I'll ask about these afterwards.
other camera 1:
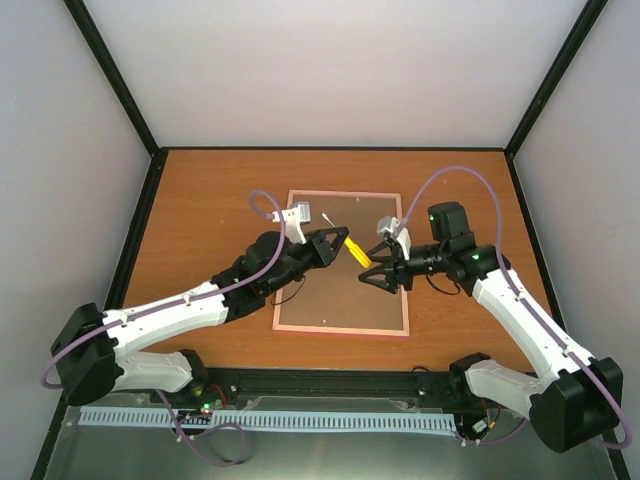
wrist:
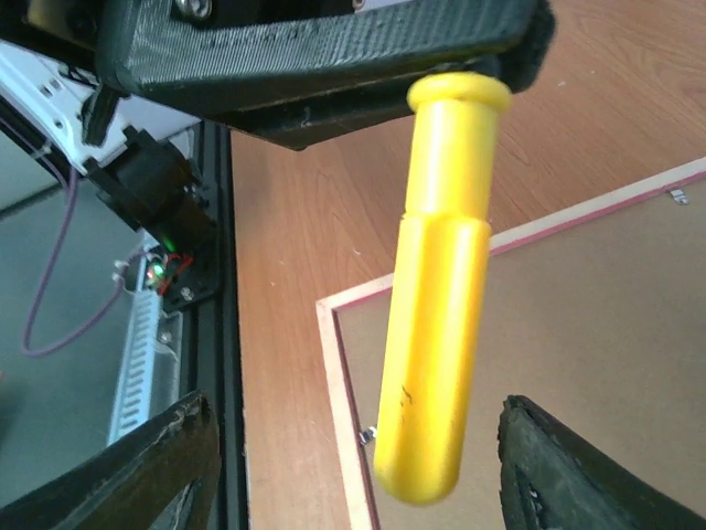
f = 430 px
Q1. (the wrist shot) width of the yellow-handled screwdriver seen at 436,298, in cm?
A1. about 1.7 cm

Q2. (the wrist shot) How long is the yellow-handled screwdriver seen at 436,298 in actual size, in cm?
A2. about 8.3 cm

